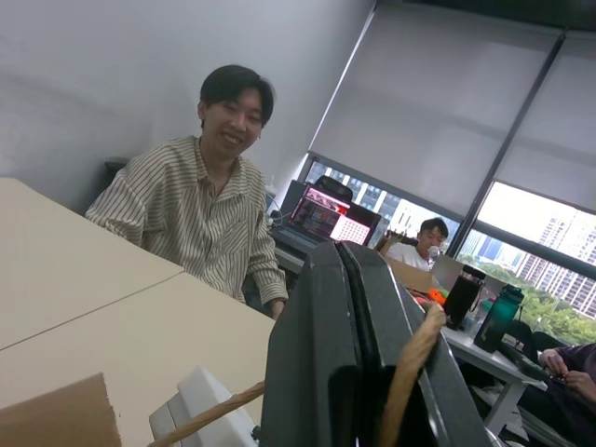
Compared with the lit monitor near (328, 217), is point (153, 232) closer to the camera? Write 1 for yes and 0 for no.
1
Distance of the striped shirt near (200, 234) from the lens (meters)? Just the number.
1.006
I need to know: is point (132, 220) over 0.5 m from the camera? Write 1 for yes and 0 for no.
1
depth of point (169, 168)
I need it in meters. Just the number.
0.964
